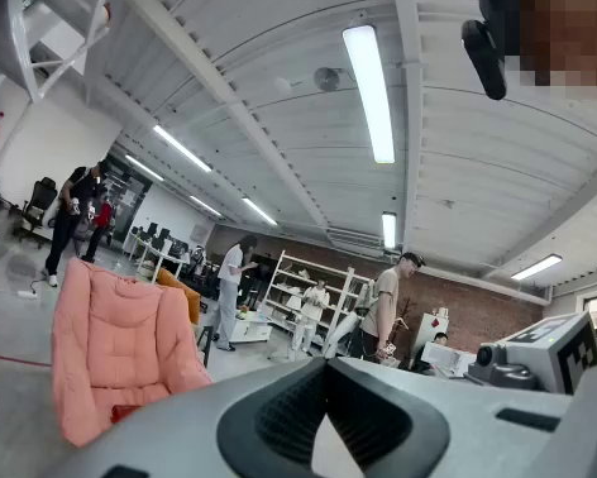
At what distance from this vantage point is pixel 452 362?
4.944ft

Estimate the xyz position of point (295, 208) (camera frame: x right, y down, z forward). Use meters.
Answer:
(-0.081, -0.749, 4.640)

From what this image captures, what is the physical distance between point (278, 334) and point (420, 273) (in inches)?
148.41

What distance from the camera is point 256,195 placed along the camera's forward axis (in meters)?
4.81

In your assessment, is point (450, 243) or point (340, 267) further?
point (340, 267)

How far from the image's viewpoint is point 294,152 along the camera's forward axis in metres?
2.83

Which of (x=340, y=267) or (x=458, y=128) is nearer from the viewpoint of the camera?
(x=458, y=128)

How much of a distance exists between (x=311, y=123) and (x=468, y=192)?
7.026 ft

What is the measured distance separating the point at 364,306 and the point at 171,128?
4.30 meters

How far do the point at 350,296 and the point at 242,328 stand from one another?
256.0cm

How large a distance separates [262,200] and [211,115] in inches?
101.28

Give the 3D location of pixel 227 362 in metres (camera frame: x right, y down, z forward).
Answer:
(-0.908, 1.450, 1.981)

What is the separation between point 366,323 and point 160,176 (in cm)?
607.9

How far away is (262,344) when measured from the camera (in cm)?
304.6

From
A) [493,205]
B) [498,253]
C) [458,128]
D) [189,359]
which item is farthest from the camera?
[498,253]

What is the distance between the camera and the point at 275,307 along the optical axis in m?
4.89

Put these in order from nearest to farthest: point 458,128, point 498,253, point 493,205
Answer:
point 458,128 → point 493,205 → point 498,253

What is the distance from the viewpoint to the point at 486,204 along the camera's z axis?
6.023ft

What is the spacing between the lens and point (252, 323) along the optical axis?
9.380 feet

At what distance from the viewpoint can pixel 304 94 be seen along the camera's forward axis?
5.990ft

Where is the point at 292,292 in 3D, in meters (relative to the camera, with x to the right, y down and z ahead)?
(-0.164, 1.374, 4.786)

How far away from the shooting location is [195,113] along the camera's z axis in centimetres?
258.2

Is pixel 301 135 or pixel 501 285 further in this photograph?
pixel 501 285
